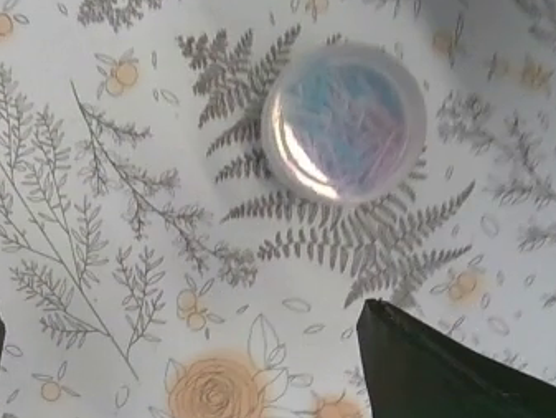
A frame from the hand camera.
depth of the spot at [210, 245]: 29 centimetres
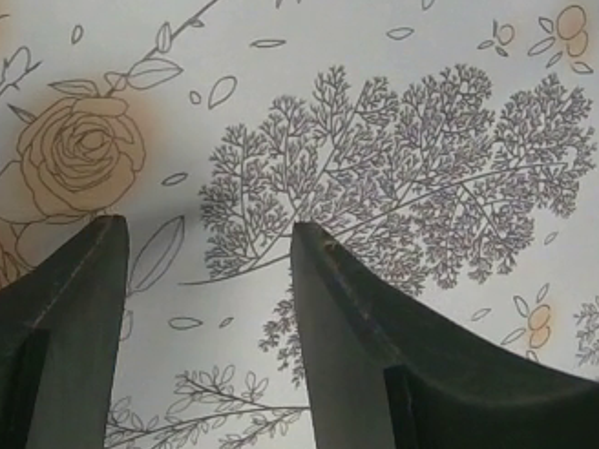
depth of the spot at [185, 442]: 19 centimetres
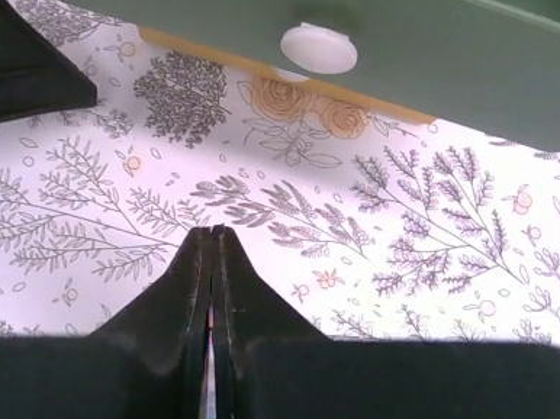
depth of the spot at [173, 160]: 33 centimetres
